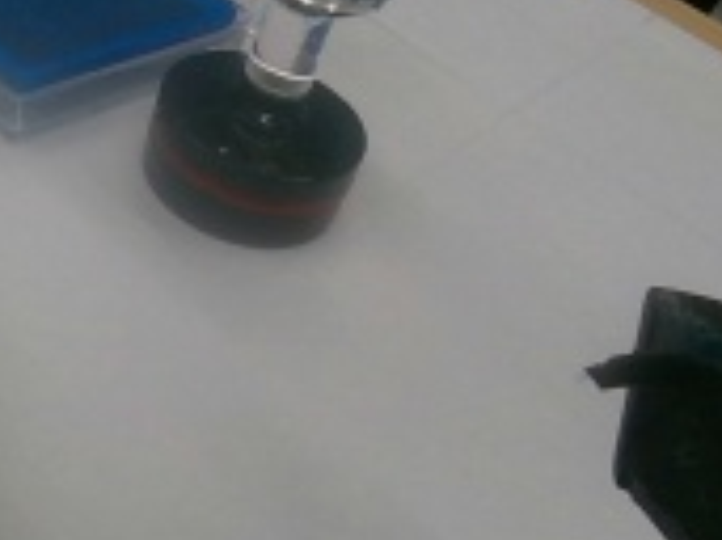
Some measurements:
(1) Is it the point at (2, 204) or the point at (466, 86) that's closer to the camera?
(1) the point at (466, 86) (2) the point at (2, 204)
Solution: 2
(2) What is the distance between the camera and the point at (120, 487)?
(1) 16 cm (2) 10 cm
Solution: 1
(3) Depth reading at the point at (339, 44)?
(1) 15 cm (2) 31 cm (3) 64 cm
Solution: 2
(4) Of the two, the point at (424, 310) and the point at (572, 14), which one is farther back?
(1) the point at (572, 14) (2) the point at (424, 310)
Solution: 1
(5) How far away does the point at (361, 331) sit from the point where this was shot?
(1) 22 cm (2) 37 cm
Solution: 1
(6) Report the point-to-point distance between the point at (572, 14) and the point at (120, 487).
(1) 67 cm (2) 31 cm
Solution: 2
